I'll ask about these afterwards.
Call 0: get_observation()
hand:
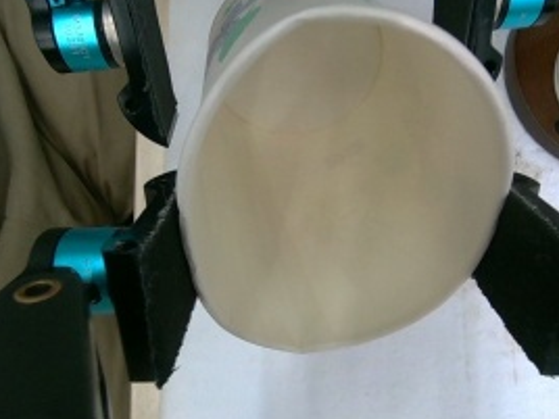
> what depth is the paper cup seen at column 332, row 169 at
approx. 0.140 meters
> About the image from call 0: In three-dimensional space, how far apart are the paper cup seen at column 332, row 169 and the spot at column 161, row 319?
approx. 0.077 meters
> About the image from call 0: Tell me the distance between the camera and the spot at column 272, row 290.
approx. 0.104 meters
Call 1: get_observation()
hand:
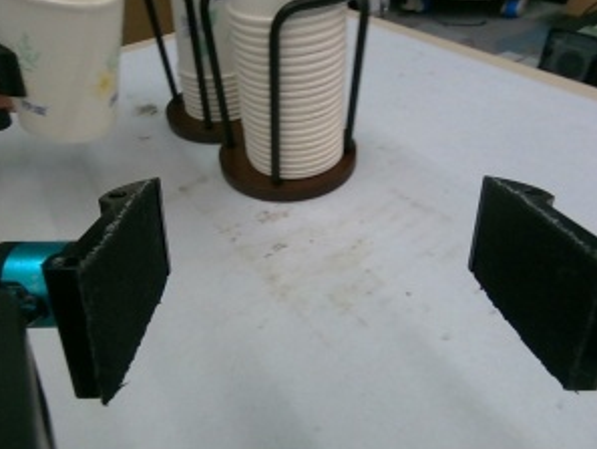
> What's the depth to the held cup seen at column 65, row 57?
approx. 0.202 meters
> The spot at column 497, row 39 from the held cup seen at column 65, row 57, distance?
approx. 2.712 meters
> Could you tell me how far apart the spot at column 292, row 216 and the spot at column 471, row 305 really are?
approx. 0.125 meters
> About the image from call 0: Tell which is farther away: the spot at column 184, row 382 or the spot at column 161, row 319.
the spot at column 184, row 382
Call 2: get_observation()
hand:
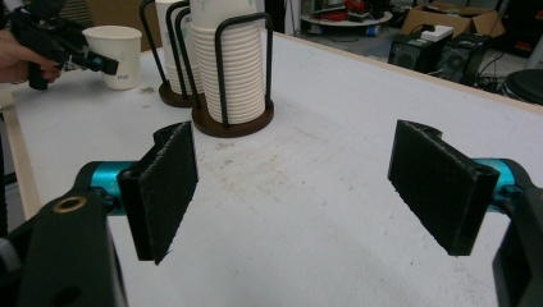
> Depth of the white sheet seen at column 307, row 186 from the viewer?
approx. 0.266 meters
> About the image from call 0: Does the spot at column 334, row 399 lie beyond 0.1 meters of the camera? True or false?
true
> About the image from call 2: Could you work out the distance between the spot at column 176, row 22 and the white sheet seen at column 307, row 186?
approx. 0.229 meters
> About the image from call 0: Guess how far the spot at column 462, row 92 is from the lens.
approx. 0.083 meters
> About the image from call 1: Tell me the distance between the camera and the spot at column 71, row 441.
approx. 0.187 meters
